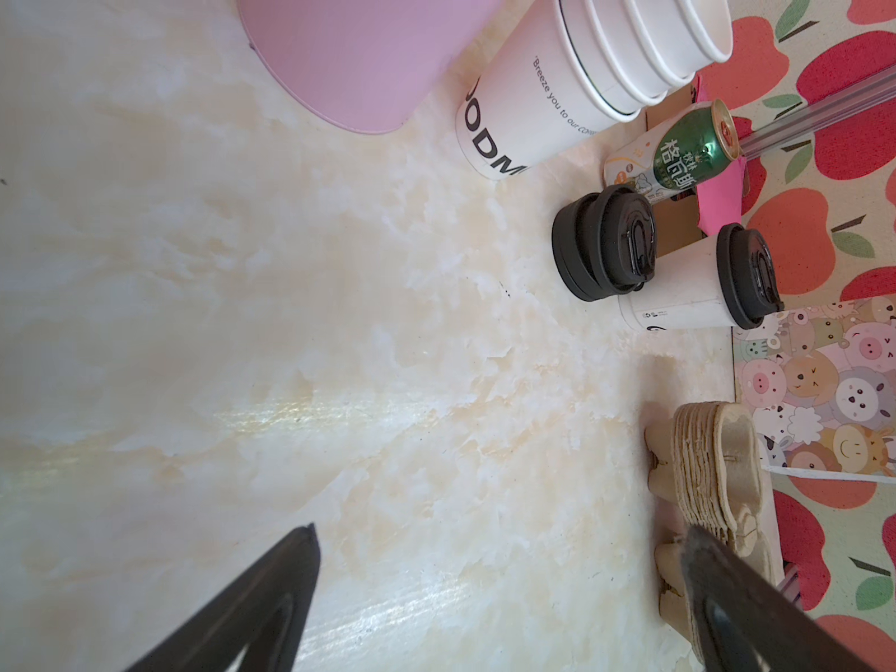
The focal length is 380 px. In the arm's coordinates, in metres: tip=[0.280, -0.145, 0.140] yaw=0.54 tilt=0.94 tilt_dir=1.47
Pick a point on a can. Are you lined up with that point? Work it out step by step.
Can: pixel (687, 148)
Spot straight below the gripper: (329, 486)
Offset right in the image ≈ 0.256 m
Offset up in the image ≈ 0.254 m
Image right, in the arm's axes = (cos(yaw), sin(yaw)) = (cos(0.54), sin(0.54)) = (0.858, 0.514)
Image up, in the arm's axes = (-sin(yaw), cos(yaw)) = (-0.514, 0.858)
Move = offset right × image right + offset up × image up = 0.256 × (0.858, 0.514) + 0.254 × (-0.514, 0.858) = (0.089, 0.350) m
Target = tip + move = (0.280, -0.145) + (0.089, 0.350) = (0.369, 0.205) m
Distance to move = √(0.089² + 0.350²) = 0.361 m
Lined up (within 0.02 m)? 0.361 ≥ 0.02, so no
